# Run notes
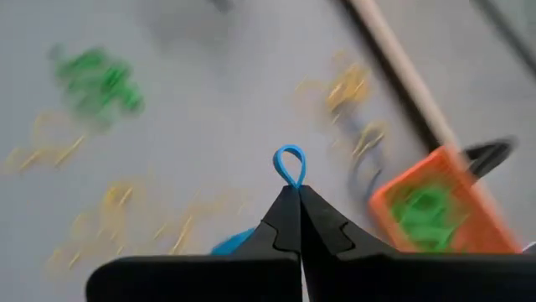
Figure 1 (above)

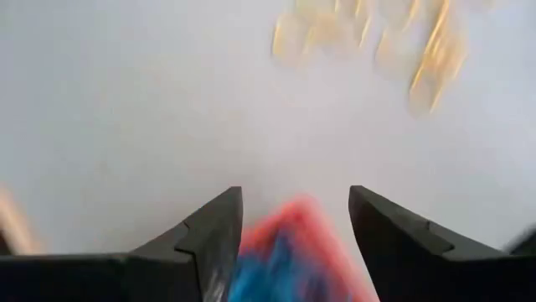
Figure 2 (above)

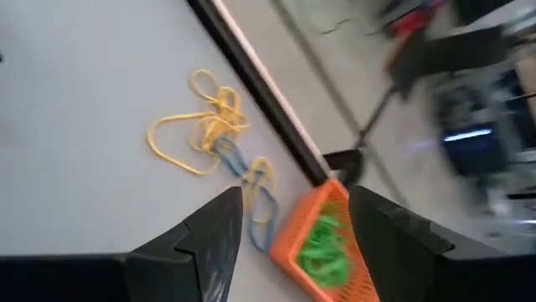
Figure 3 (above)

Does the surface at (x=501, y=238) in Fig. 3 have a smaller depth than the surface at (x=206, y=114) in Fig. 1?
Nope
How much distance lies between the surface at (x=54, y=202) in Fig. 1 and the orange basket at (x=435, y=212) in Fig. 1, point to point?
Approximately 18.5 inches
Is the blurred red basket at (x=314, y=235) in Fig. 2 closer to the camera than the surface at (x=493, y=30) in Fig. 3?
Yep
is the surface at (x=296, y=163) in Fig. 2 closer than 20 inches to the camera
Yep
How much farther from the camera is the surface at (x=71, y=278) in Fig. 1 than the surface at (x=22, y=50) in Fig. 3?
4.5 inches
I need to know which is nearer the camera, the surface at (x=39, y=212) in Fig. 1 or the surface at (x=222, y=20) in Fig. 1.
The surface at (x=39, y=212) in Fig. 1
